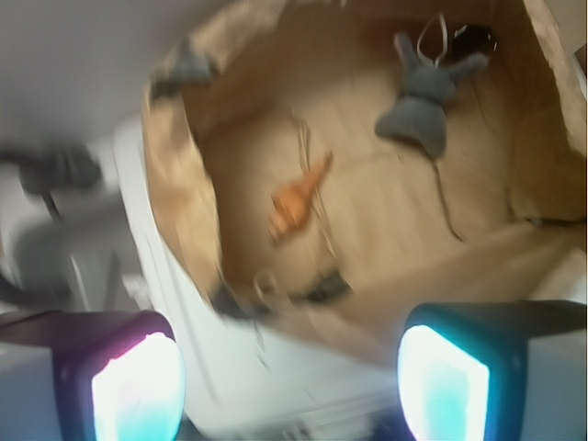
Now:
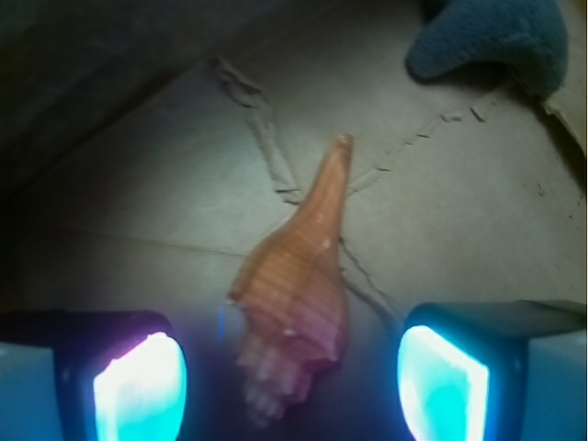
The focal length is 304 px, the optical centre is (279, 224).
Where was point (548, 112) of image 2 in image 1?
[440, 165]
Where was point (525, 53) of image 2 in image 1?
[422, 135]
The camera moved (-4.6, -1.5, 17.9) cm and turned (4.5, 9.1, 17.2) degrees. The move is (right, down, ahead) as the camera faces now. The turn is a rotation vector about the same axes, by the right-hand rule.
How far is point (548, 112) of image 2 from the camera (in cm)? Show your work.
In image 1: (440, 165)
Lens distortion: too large to triangulate
Depth: about 13.8 cm
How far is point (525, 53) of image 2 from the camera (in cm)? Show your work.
In image 1: (422, 135)
Lens distortion: too large to triangulate
Depth: about 11.6 cm
